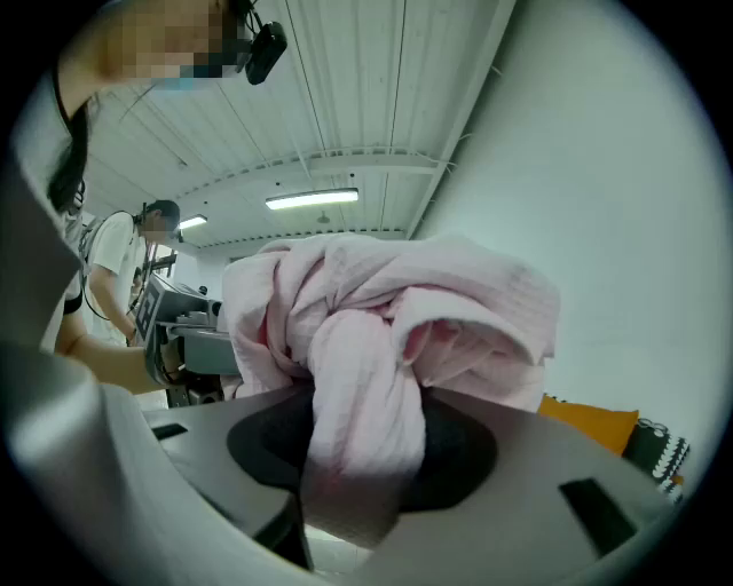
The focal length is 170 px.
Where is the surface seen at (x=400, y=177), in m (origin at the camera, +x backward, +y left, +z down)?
(-2.143, -0.466, -1.581)

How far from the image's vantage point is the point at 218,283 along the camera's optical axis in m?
3.595

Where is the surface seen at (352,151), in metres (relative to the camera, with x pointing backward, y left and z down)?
(-1.673, 0.170, -1.609)

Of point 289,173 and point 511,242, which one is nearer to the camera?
point 511,242

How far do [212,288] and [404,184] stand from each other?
494.0 centimetres

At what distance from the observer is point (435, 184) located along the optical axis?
1969 mm

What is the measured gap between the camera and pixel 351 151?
1.665 meters

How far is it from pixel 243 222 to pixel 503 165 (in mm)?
4066

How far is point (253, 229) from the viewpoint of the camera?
3239 mm

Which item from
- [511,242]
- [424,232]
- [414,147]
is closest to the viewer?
[511,242]

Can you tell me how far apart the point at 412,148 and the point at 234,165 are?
2.193 meters

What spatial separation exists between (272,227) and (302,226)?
0.678 m

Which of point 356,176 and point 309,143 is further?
point 356,176

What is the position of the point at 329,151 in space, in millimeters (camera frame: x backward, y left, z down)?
(-1641, 432, -1597)

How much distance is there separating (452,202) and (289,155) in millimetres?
2028

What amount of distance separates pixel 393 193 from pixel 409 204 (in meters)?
0.417

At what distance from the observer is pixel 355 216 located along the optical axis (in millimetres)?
3148

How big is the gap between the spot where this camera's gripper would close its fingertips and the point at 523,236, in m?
1.351

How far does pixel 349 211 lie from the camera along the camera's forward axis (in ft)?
9.685

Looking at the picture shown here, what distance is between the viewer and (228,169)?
1.600m

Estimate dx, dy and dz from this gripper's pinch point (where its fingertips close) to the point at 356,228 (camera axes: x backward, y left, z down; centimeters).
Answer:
(-347.5, 21.2, -139.8)

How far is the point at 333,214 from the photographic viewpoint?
118.70 inches

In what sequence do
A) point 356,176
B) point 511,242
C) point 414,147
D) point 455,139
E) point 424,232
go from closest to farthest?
point 511,242 < point 455,139 < point 414,147 < point 356,176 < point 424,232

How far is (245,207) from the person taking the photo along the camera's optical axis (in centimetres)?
248.7

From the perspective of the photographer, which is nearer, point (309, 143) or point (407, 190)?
point (309, 143)

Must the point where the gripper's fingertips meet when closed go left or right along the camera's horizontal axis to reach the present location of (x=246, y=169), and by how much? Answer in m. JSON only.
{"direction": "left", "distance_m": 1.542}
